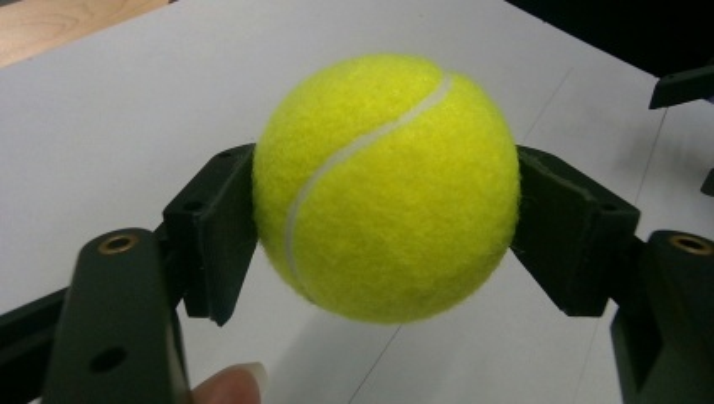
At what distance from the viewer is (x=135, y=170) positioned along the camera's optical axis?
0.699 feet

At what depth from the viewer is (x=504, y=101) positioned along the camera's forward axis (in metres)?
0.314

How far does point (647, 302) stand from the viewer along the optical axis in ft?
0.229

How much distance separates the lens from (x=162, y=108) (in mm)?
242

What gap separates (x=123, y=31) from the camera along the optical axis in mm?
277

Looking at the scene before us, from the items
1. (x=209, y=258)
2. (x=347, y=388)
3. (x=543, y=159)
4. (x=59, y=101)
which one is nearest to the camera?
(x=209, y=258)

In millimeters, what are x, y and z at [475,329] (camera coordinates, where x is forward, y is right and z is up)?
(199, 65, -69)

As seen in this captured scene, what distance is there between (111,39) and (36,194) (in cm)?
14.0

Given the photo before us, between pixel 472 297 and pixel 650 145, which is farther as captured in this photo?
pixel 650 145

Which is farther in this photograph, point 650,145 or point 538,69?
point 538,69

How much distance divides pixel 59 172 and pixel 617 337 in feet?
0.854

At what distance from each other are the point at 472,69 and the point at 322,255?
0.995ft

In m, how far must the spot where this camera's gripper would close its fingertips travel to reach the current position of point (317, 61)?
0.222

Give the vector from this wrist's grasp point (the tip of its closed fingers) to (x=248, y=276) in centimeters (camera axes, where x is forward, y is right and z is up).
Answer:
(8.3, -6.1, -4.4)

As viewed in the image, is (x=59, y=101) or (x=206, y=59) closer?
(x=59, y=101)

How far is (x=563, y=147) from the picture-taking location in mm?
297

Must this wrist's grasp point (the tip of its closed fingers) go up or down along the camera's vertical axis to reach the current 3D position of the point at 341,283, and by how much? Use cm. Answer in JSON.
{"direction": "down", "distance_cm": 2.3}

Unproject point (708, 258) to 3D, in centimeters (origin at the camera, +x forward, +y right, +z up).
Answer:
(6.7, 6.5, -1.0)

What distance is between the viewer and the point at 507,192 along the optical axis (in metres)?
0.086

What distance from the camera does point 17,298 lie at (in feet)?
0.546

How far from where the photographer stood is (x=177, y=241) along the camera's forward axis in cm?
7.5

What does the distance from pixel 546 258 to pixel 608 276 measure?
0.045 ft

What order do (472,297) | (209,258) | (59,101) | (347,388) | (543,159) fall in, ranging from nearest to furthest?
(209,258) < (543,159) < (347,388) < (472,297) < (59,101)

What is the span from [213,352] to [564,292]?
151 millimetres

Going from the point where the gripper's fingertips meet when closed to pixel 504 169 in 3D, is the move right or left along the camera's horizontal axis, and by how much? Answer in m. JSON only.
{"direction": "right", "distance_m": 0.030}

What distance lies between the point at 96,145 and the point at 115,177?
28 mm

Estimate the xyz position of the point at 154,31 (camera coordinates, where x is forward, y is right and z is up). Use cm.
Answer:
(28.2, -15.8, 13.3)
